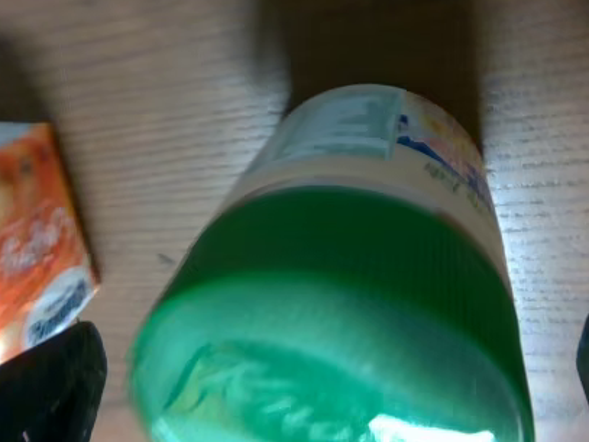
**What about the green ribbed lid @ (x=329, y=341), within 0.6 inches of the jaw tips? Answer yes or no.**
No

